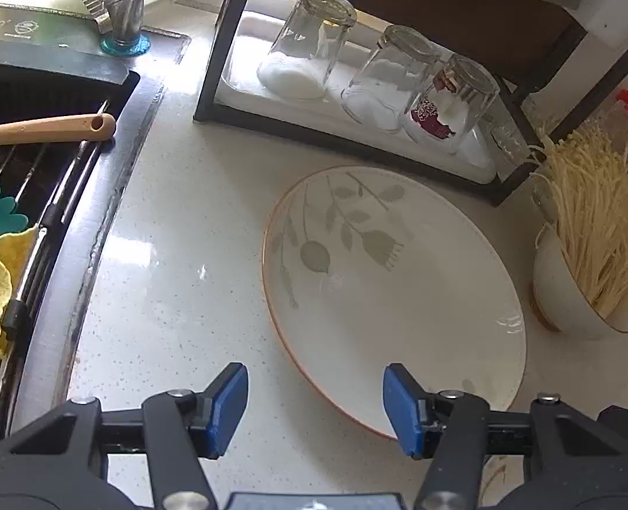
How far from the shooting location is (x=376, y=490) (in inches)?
8.19

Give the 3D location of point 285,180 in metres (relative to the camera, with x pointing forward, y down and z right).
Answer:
(0.304, -0.052, -0.020)

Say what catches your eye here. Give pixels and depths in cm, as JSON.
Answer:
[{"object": "speckled white countertop", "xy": [176, 278], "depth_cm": 23.2}, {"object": "black-framed rack", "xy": [224, 55], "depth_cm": 25.8}]

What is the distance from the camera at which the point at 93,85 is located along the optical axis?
0.289m

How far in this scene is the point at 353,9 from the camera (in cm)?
32.0

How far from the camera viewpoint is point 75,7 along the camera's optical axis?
328 mm

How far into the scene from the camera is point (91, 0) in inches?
12.20

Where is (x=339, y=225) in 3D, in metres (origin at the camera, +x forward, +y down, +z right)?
(0.284, -0.019, 0.016)

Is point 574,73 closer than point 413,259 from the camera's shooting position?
No

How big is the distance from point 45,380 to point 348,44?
33.5cm

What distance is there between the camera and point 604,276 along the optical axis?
304 mm

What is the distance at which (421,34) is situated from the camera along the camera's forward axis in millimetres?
343

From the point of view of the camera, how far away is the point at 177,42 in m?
0.350

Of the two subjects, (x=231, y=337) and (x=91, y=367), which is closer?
(x=91, y=367)

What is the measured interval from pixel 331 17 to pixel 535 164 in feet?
0.714

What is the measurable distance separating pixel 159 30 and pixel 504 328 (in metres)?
0.381

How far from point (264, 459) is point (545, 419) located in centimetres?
15.1

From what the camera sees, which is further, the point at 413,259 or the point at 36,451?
the point at 413,259
